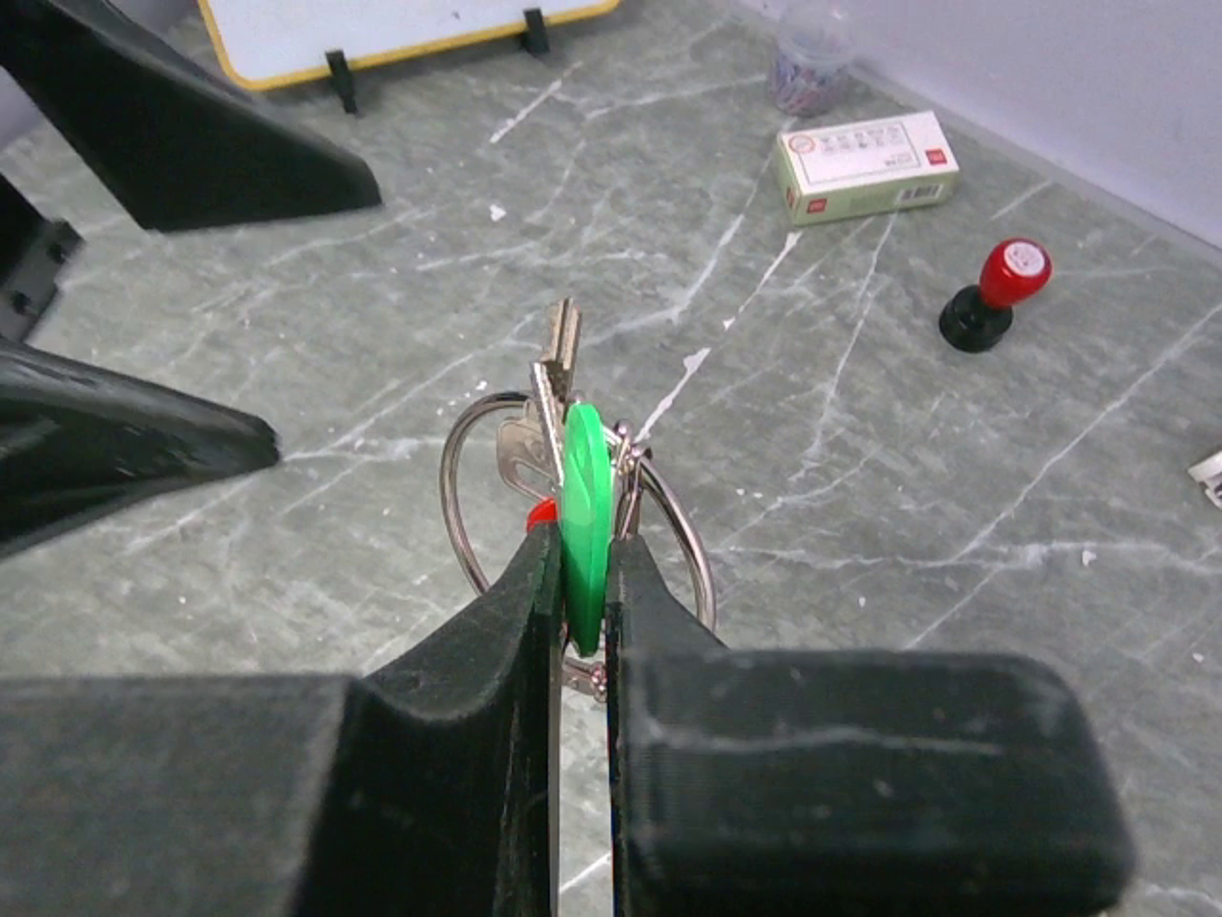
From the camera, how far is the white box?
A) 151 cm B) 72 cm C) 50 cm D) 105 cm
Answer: C
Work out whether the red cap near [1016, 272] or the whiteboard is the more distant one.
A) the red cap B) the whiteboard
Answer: B
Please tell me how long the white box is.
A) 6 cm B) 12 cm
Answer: B
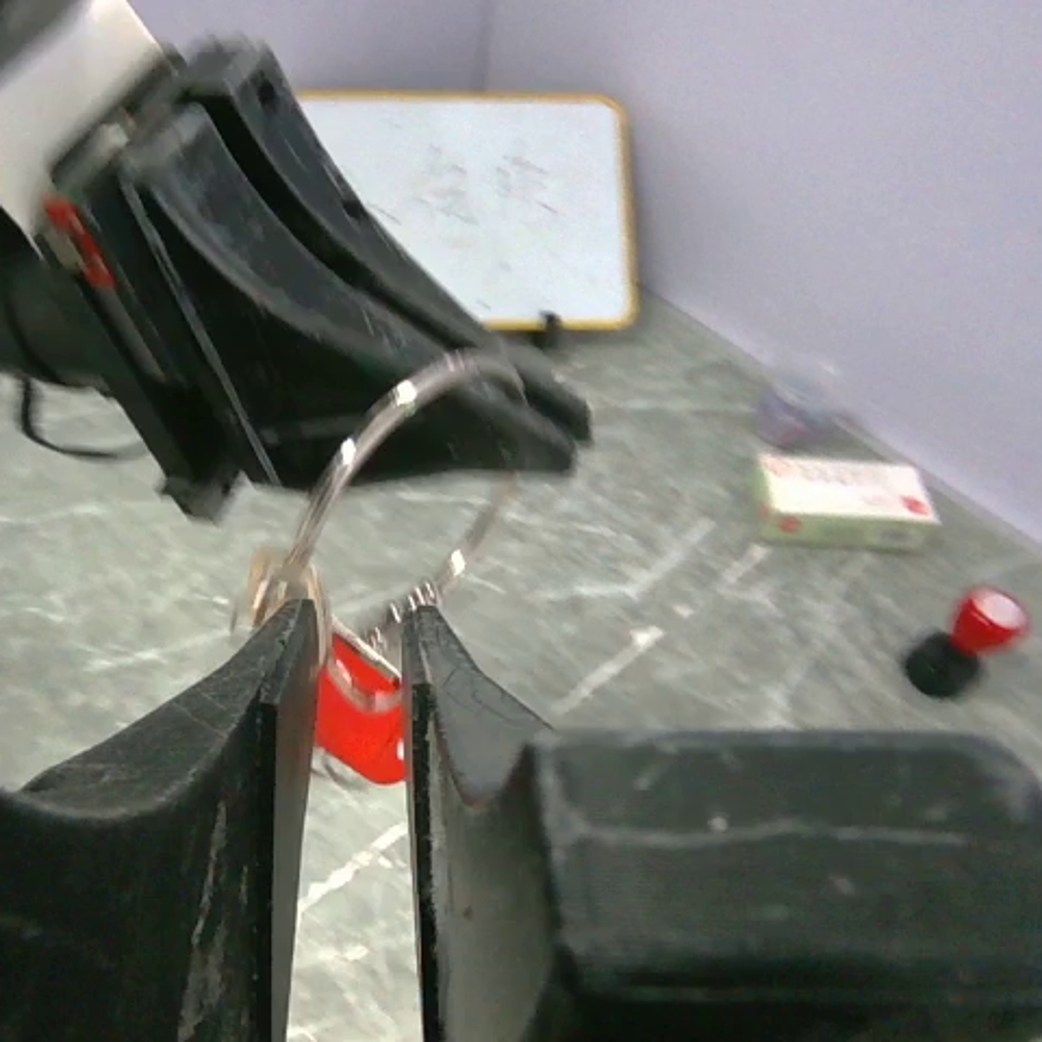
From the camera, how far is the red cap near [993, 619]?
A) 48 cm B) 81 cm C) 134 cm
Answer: A
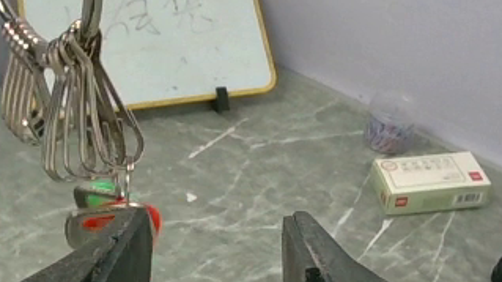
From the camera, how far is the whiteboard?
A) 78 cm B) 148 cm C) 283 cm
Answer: A
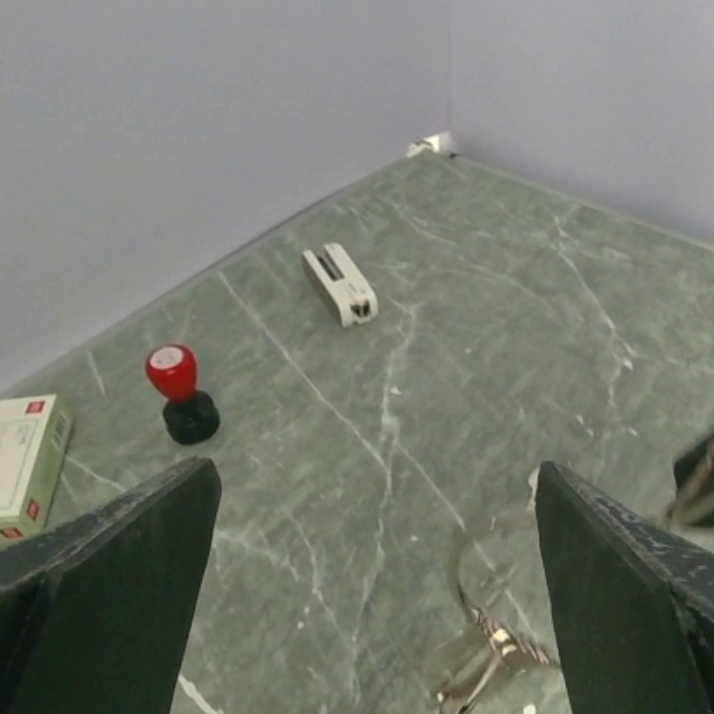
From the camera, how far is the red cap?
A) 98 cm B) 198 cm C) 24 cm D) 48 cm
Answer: D
